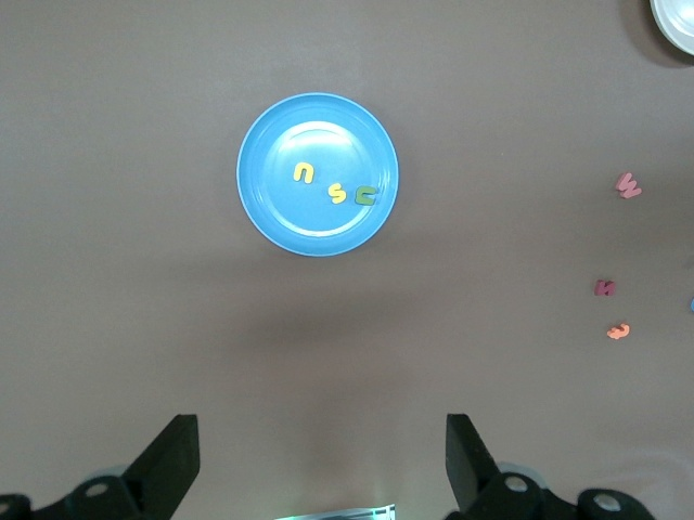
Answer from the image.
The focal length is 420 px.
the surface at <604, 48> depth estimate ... 0.534 metres
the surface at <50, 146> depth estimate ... 0.500 metres
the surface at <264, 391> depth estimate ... 0.605 metres
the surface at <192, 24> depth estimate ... 0.483 metres
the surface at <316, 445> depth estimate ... 0.635 metres
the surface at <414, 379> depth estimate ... 0.624 metres
